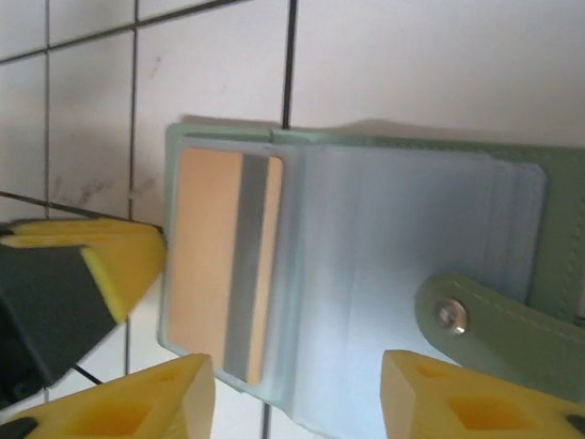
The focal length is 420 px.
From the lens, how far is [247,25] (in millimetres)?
165

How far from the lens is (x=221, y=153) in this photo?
0.163 metres

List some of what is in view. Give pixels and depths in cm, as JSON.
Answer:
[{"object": "tan card", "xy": [211, 255], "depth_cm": 16.9}]

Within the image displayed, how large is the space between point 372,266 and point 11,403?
0.491 ft

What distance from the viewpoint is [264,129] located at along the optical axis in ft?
0.532

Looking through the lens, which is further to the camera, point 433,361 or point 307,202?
point 307,202

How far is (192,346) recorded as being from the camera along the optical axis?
7.03 inches

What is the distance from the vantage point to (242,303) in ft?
0.524

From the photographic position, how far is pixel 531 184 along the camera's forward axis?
0.107m

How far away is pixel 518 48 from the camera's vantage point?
10.9cm

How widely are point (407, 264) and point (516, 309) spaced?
0.031 meters

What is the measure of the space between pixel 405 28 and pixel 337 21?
2.5 cm

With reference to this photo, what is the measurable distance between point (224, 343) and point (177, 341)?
30 mm

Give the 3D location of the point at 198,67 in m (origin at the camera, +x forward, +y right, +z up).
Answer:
(0.183, -0.041, 0.066)

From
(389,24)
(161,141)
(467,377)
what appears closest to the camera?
(467,377)

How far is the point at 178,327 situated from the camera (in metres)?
0.183

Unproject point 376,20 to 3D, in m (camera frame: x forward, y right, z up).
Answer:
(0.132, 0.026, 0.063)

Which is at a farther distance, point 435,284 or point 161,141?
point 161,141
